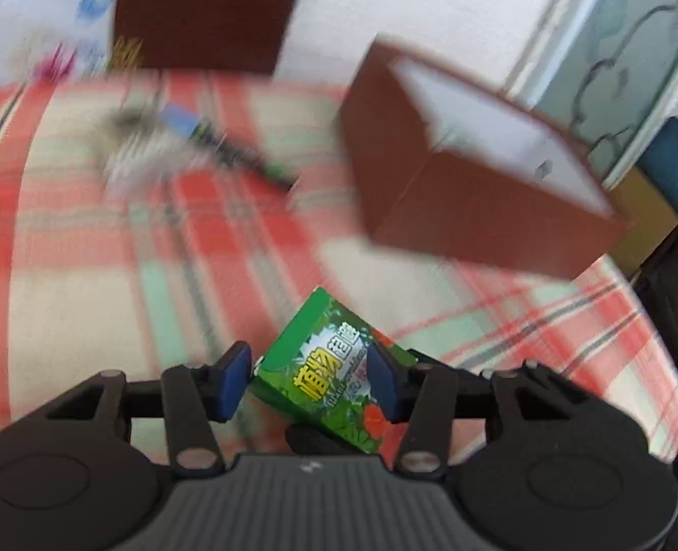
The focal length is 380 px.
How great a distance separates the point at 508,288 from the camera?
319 millimetres

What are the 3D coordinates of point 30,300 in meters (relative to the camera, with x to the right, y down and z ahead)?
(-0.160, 0.015, 0.150)

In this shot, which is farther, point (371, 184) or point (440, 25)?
point (440, 25)

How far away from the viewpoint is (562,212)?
0.267m

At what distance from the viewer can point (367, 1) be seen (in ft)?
1.324

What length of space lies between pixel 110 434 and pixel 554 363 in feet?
1.024

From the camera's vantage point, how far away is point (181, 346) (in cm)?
17.6

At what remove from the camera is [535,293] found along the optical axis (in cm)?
33.4

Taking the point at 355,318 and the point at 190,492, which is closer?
the point at 190,492

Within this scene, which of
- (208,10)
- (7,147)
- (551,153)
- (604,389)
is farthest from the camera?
(551,153)

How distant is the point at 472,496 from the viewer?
0.052m

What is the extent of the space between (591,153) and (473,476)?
131.6 centimetres

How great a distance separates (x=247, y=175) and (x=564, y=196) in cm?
24.6

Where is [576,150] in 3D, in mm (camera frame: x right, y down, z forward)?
(296, -149, 383)

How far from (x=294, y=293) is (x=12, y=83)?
38.1 centimetres

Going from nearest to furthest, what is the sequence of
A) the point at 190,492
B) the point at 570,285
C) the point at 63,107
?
the point at 190,492 → the point at 63,107 → the point at 570,285

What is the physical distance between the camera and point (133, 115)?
0.231 metres

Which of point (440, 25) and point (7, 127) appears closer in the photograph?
point (7, 127)

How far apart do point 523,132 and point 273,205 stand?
34.3 cm

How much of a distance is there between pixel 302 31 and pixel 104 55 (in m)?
0.243

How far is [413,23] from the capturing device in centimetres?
45.5

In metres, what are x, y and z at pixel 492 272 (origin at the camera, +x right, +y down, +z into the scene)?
(0.140, -0.002, 0.325)

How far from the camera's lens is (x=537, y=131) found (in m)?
0.414
